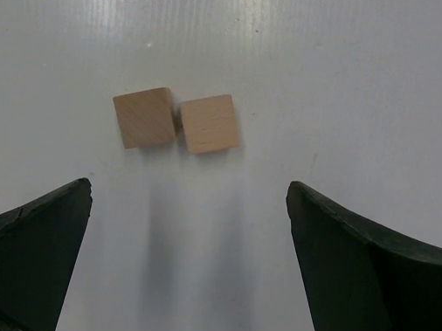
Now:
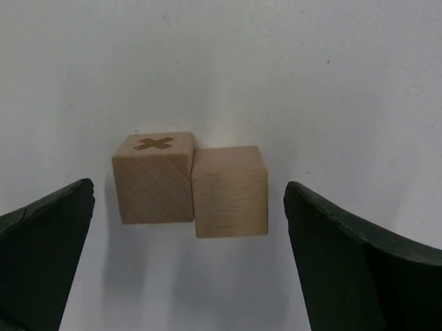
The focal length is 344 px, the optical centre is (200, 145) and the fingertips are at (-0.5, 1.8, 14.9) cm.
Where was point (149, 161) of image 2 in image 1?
[140, 97]
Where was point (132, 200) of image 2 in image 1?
[130, 127]
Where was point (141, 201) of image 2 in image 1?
[137, 127]
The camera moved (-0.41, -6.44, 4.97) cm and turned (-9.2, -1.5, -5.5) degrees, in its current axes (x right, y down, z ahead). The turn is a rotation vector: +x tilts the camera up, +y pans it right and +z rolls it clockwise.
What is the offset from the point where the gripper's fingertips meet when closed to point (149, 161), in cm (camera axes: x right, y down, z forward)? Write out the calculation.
Same point in image 1: (140, 97)
Lens distortion: small
With the camera's turn undone = (140, 97) rotated by (9.2, 1.5, 5.5) degrees = (155, 34)
Disparity in y = 34 - 161 = -127 px
Pixels from centre = 34 - 145 = -111 px
Depth = (focal length · move down - pixels from centre · move ahead) / disparity = (344 · (-6.44) - (-111) · 4.97) / (-127) = (-2215.36 - (-551.67)) / (-127) = -1663.69 / (-127) = 13.1 cm
Right of the camera = (x - centre x) · depth / focal length = (149 - 200) · 13.1 / 344 = -1.9 cm
Down from the camera = (y - centre y) · depth / focal length = (161 - 145) · 13.1 / 344 = 0.6 cm
From the fingertips = (right, down, depth) - fingertips = (-1.9, 0.6, 13.1) - (-0.5, 1.8, 14.9) = (-1.4, -1.2, -1.8) cm
If I closed now, would that point be between the fingertips? no
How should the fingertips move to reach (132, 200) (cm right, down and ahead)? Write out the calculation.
Same point in image 1: (130, 127)
Lens distortion: small
With the camera's turn undone = (130, 127) rotated by (9.2, 1.5, 5.5) degrees = (143, 65)
Disparity in y = 65 - 200 = -135 px
Pixels from centre = 65 - 145 = -80 px
Depth = (focal length · move down - pixels from centre · move ahead) / disparity = (344 · (-6.44) - (-80) · 4.97) / (-135) = (-2215.36 - (-397.6)) / (-135) = -1817.76 / (-135) = 13.5 cm
Right of the camera = (x - centre x) · depth / focal length = (132 - 200) · 13.5 / 344 = -2.7 cm
Down from the camera = (y - centre y) · depth / focal length = (200 - 145) · 13.5 / 344 = 2.2 cm
From the fingertips = (right, down, depth) - fingertips = (-2.7, 2.2, 13.5) - (-0.5, 1.8, 14.9) = (-2.2, 0.4, -1.4) cm
If I closed now, would that point be between the fingertips? maybe
